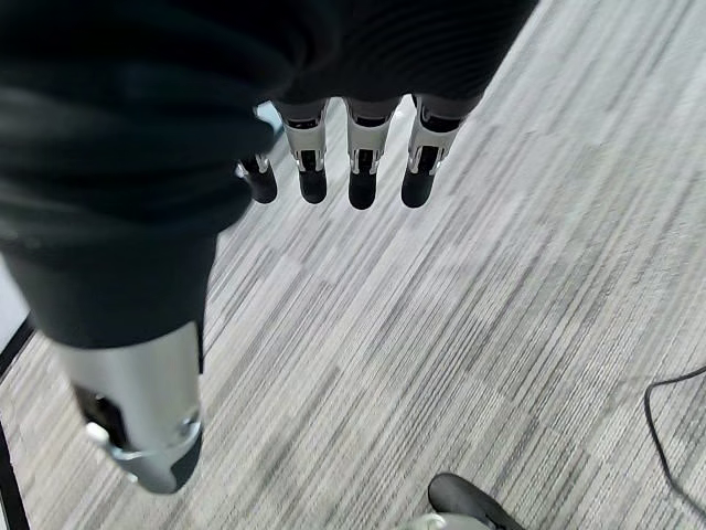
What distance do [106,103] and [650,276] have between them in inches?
25.86

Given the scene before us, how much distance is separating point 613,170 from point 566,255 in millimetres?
164

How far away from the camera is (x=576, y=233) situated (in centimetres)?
55.8

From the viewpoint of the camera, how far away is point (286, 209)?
88.4 centimetres

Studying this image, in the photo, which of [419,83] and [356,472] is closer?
[419,83]

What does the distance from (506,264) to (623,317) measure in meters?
0.172

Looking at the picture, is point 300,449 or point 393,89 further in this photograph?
point 300,449

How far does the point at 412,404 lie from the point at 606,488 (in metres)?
0.268

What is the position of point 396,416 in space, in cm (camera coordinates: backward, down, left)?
(-58.9, 22.8, -10.2)

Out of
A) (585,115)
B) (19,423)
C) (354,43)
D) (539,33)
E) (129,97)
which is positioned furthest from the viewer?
(19,423)

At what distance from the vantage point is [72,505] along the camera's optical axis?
88.5 cm

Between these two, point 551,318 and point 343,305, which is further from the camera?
point 343,305

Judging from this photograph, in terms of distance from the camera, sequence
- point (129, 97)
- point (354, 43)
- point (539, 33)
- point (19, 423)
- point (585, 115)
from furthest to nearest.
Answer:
point (19, 423)
point (539, 33)
point (585, 115)
point (354, 43)
point (129, 97)

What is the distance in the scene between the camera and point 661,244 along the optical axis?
0.505m

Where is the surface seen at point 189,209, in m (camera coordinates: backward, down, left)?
(-0.063, -0.013, 0.026)

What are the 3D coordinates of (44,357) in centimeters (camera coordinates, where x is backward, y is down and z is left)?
(-122.7, 26.5, 102.0)

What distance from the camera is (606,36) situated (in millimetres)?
662

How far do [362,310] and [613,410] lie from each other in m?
0.404

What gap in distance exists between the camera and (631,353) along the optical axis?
1.570 ft

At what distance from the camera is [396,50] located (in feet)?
0.235

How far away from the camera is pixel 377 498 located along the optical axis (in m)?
0.566

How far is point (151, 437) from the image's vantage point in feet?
0.255

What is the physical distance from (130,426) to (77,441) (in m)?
1.191
